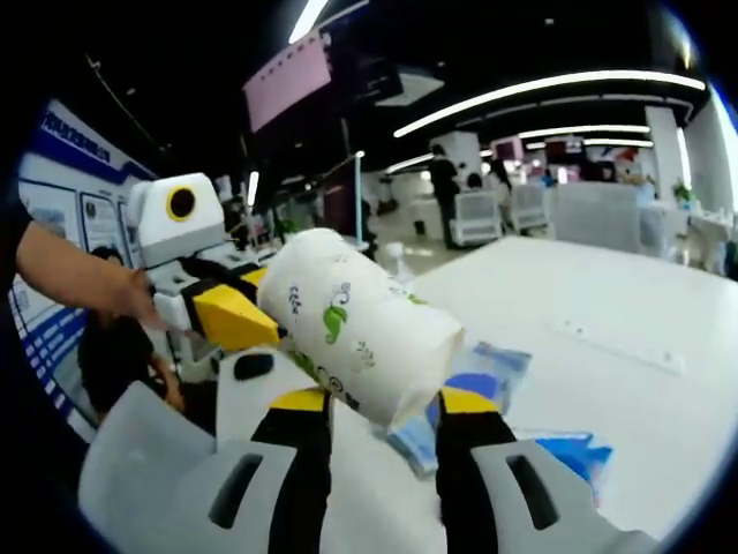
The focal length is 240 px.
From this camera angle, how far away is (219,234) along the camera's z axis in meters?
0.17

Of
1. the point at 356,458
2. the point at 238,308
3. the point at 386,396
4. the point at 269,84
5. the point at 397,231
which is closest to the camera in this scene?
the point at 386,396

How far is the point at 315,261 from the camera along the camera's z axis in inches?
3.78

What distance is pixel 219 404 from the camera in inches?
13.51

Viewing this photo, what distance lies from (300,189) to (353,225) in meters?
4.82

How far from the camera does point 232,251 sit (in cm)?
16.5

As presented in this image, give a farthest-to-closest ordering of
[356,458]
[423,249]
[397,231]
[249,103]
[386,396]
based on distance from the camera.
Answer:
[397,231], [423,249], [249,103], [356,458], [386,396]

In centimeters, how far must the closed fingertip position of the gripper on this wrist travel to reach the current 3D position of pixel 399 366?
6.2

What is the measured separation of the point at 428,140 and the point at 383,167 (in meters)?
1.21

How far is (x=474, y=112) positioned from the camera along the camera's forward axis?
4.17 meters

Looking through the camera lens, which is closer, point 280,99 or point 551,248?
point 280,99

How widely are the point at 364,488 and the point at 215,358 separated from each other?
1626mm

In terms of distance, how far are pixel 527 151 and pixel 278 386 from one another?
5811mm

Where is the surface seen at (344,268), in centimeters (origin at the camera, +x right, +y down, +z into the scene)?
(-1.4, -0.5, 9.3)

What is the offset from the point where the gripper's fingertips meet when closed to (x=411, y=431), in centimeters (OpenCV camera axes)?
(2.4, 11.9, 11.7)

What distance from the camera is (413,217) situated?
4985 millimetres

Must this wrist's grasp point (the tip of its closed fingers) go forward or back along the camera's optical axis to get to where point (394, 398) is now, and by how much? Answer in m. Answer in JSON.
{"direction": "back", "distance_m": 0.056}

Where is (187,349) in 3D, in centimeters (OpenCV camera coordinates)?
(-110.3, 39.0, 103.4)

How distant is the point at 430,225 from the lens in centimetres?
456.7

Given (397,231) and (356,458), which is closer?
(356,458)

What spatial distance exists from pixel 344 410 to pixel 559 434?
0.954 ft

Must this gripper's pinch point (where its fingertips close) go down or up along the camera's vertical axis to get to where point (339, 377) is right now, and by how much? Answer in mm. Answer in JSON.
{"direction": "up", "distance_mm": 21}

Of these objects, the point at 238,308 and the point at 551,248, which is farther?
the point at 551,248

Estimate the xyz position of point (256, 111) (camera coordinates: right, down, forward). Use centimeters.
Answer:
(-44.1, -60.3, 63.2)

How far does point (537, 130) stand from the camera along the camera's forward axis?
3.83 meters

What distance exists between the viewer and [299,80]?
0.51 meters

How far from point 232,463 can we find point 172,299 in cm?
10.1
